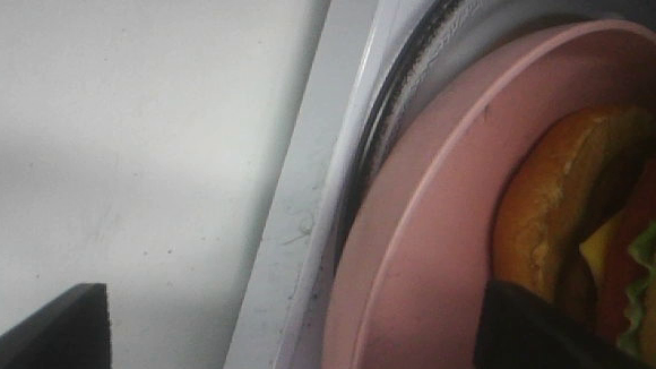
how far r the fingers from the burger at (574, 232)
Use inches. Digits only. 5.4
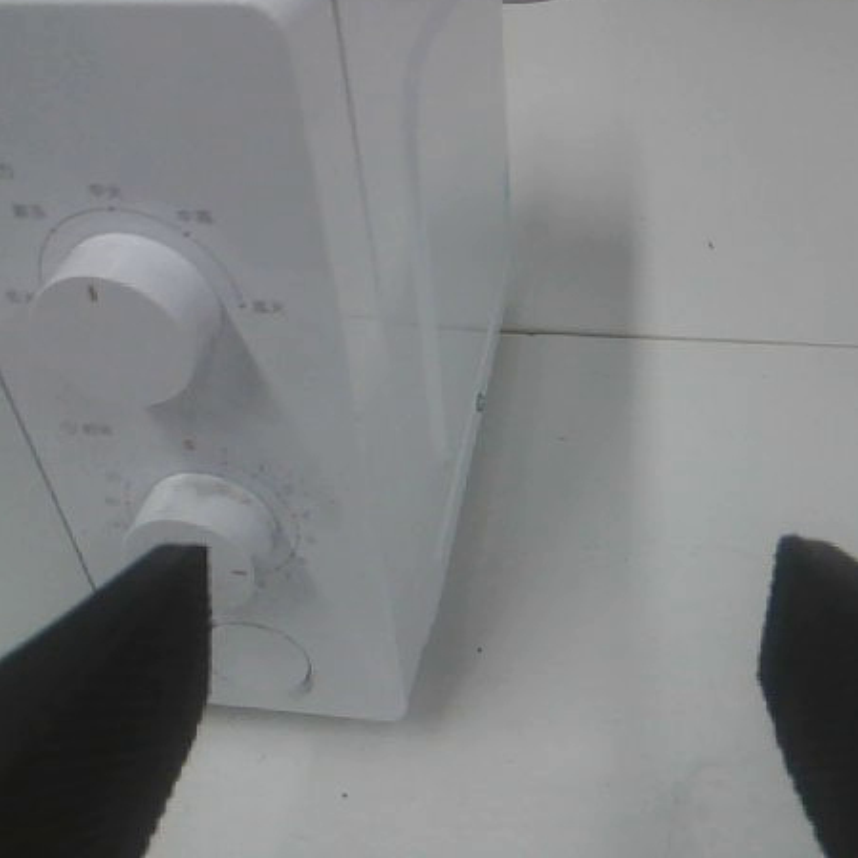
how far r the fingers from the round button at (125, 321)
Use inches. Digits only. 4.8
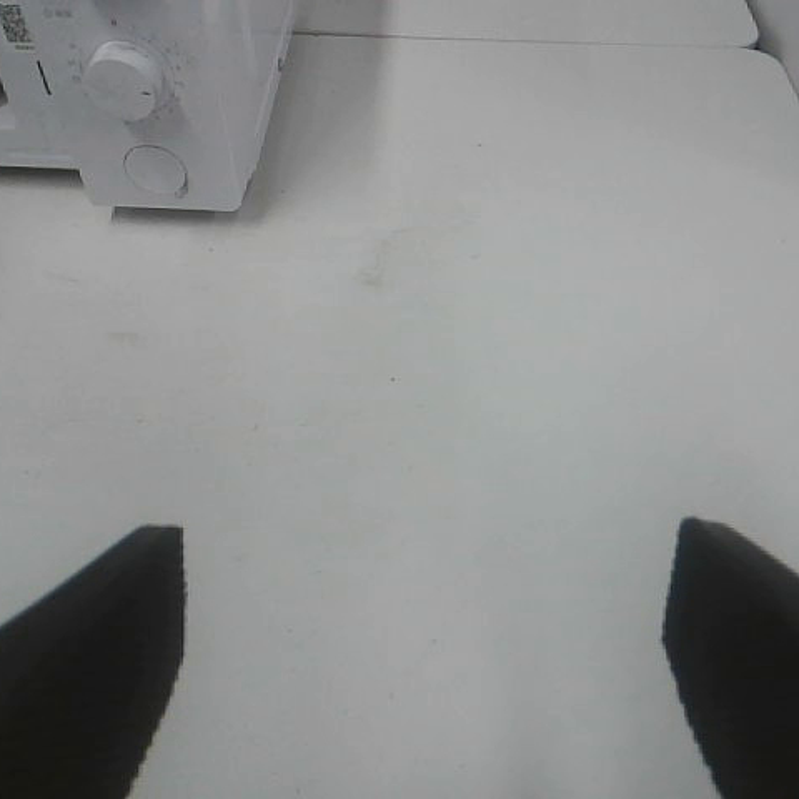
how far r the fingers from the round button at (122, 75)
Use inches. Digits only. 15.2
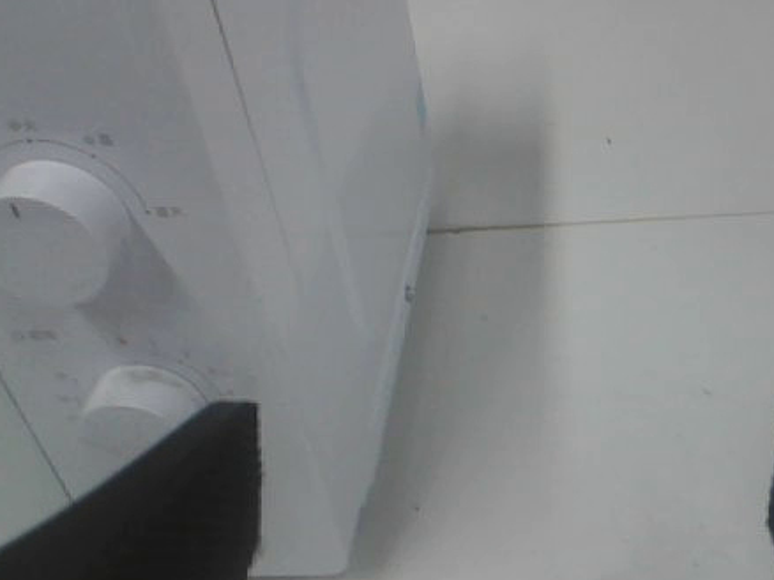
how far r the fingers from the round button at (50, 230)
Use inches. Digits only. 6.6
